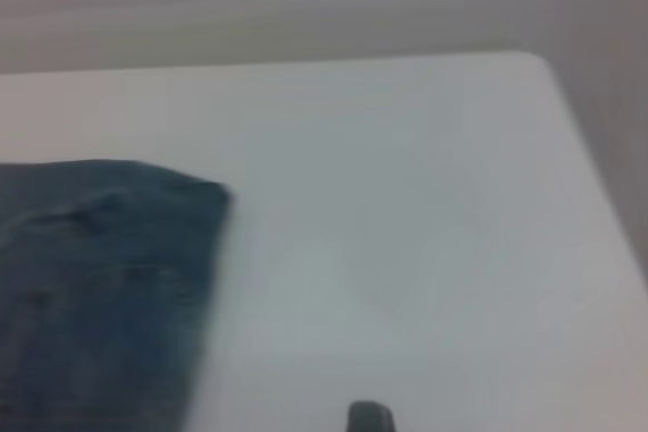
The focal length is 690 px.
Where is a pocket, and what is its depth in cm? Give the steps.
Position in the image: (95, 348)
Opposite edges: (0, 342), (190, 342)
Apparent size = 190 - 0 = 190 px
True size: about 13.0 cm
Depth = focal length * true size / apparent size = 690 * 13.0 / 190 = 47.2 cm
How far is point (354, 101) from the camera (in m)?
0.68
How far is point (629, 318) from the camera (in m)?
0.50
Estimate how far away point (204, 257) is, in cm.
53.3
